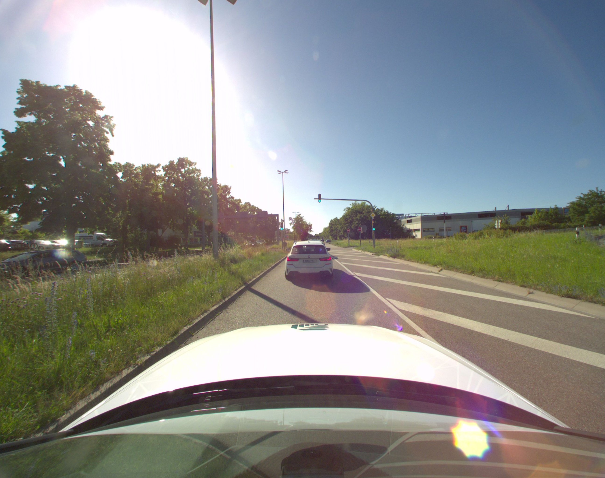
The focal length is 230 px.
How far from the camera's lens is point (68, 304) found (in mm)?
3564

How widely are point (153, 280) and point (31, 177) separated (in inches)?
881

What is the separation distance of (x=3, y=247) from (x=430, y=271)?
38664 mm

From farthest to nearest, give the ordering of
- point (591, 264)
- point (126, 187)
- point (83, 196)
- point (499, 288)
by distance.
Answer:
point (126, 187) → point (83, 196) → point (591, 264) → point (499, 288)

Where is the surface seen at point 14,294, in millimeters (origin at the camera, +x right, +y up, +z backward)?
(-4468, -855, -3457)

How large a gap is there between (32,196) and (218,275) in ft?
75.9

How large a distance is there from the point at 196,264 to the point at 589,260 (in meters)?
13.7

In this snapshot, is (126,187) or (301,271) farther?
(126,187)

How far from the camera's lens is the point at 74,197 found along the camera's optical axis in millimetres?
21503

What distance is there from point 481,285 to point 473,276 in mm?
890

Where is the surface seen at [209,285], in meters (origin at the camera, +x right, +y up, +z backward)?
(-2.66, -1.27, -6.15)

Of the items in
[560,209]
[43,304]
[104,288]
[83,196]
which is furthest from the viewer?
[560,209]

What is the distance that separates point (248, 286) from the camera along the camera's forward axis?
7.20 m

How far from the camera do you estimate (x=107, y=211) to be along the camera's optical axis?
85.6ft

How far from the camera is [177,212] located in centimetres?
3198

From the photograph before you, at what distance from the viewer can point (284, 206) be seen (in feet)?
142

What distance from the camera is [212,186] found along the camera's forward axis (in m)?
11.1

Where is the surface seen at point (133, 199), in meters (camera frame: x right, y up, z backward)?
(-19.51, 4.21, -25.44)

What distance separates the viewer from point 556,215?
50.5 metres

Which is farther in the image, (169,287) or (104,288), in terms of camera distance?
(169,287)

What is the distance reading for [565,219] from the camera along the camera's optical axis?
48.8 meters

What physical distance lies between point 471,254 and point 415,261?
274 cm

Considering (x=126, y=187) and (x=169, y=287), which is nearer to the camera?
(x=169, y=287)
